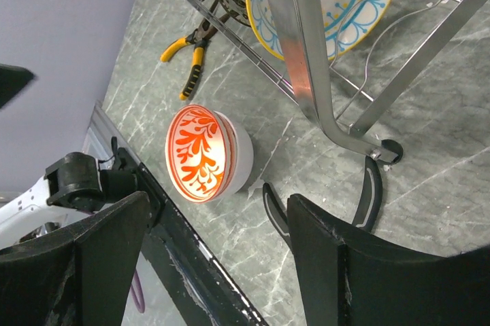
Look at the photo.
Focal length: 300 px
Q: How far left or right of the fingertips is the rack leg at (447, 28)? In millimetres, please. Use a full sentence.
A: With respect to the gripper tips, the lateral displacement of the rack leg at (447, 28) is 143 mm to the right.
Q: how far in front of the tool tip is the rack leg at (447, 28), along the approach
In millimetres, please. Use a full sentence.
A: In the gripper's forward direction, the gap from the tips to the rack leg at (447, 28) measures 101 mm.
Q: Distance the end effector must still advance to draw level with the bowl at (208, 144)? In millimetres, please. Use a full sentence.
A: Measured along the approach axis, the fingertips are short of the bowl at (208, 144) by 187 mm.
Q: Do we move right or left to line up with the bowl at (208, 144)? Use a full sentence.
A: Relative to the end effector, the bowl at (208, 144) falls on the left.
